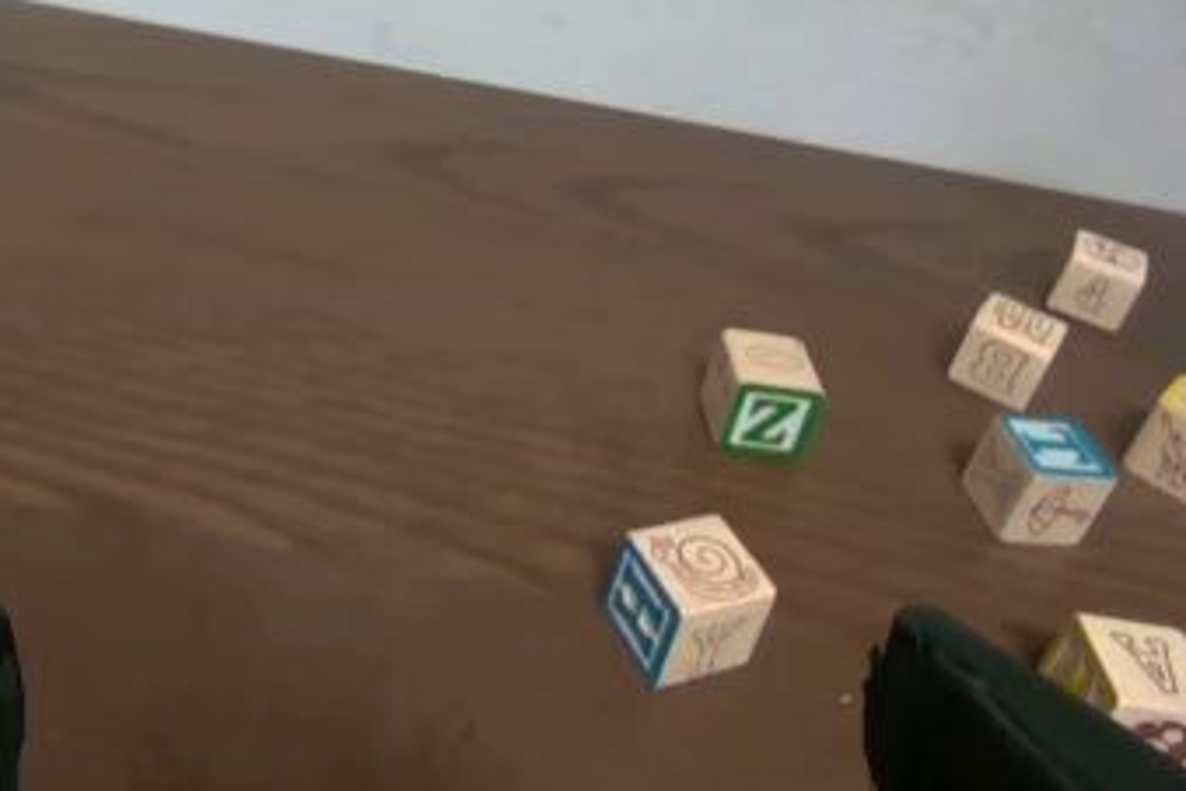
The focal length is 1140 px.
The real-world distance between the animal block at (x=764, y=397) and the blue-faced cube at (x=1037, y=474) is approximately 8 centimetres.
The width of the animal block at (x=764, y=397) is 4 centimetres.
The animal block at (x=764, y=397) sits 37 centimetres from the camera.
